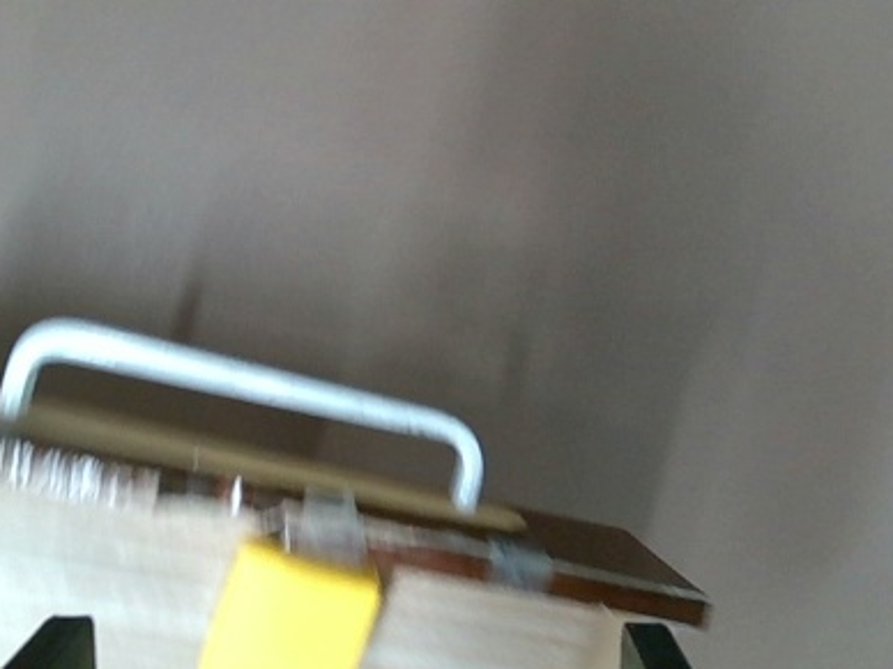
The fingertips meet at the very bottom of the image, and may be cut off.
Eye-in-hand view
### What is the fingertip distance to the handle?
199 millimeters

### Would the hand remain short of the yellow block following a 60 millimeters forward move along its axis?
yes

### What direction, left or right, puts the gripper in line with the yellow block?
left

